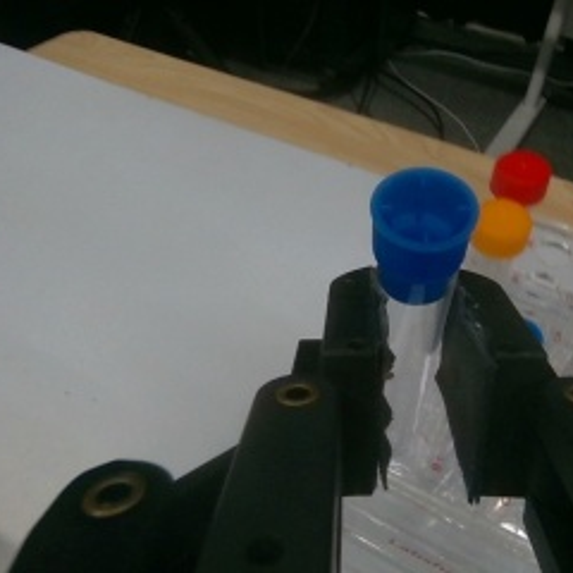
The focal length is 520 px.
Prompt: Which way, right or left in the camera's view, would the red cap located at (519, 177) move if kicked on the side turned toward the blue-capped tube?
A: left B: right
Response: B

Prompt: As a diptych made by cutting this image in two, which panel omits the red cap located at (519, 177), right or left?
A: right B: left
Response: B

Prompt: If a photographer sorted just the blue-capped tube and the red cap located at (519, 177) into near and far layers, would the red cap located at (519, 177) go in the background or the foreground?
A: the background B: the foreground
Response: A

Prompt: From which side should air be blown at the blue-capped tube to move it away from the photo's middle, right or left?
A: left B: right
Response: A

